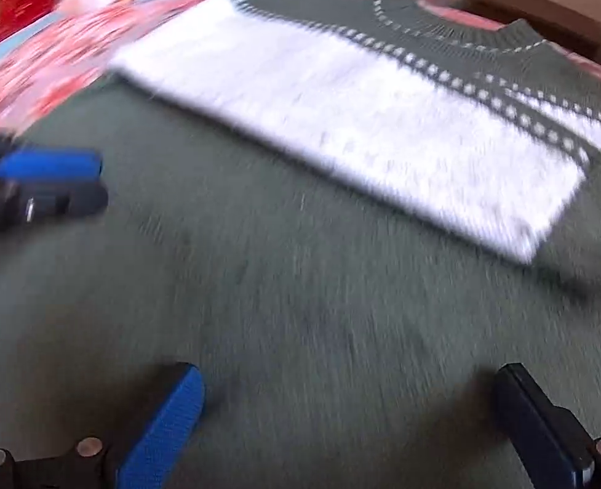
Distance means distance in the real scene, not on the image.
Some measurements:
Q1. How much distance lies between point column 127, row 447 and point column 346, row 428, point to point?
A1. Roughly 6.5 cm in a straight line.

Q2. So which is further, point column 145, row 263 or point column 127, row 447?
A2. That would be point column 145, row 263.

Q3. the depth at point column 544, row 290?
A3. Approximately 12.3 cm.

Q4. Depth-wise, point column 68, row 231 or point column 346, row 428: which comes first?
A4. Point column 346, row 428, I think.

Q5. Camera-to-point column 461, row 182 range?
A5. About 14.0 cm from the camera.

Q6. how far between point column 68, row 231 and point column 145, row 263
A6. Just about 5.9 cm.

